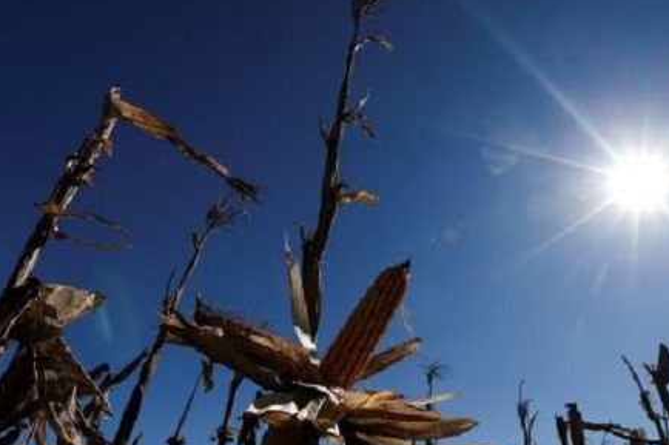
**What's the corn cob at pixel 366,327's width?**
The true width of the corn cob at pixel 366,327 is 48 millimeters.

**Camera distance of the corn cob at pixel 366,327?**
The depth at the corn cob at pixel 366,327 is 1013 millimeters.

